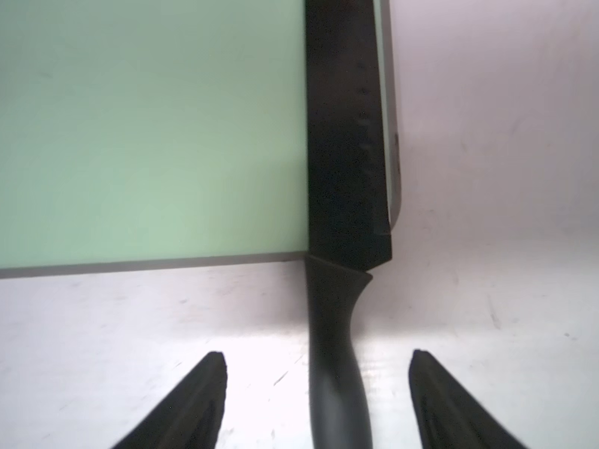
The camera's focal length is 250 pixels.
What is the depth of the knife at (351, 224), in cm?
13.7
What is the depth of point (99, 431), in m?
0.138
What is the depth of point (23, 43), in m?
0.141
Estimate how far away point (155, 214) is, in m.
0.140
